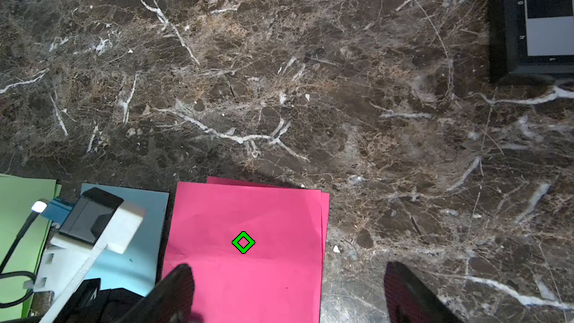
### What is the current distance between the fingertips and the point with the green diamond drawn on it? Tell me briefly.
approx 14.1 cm

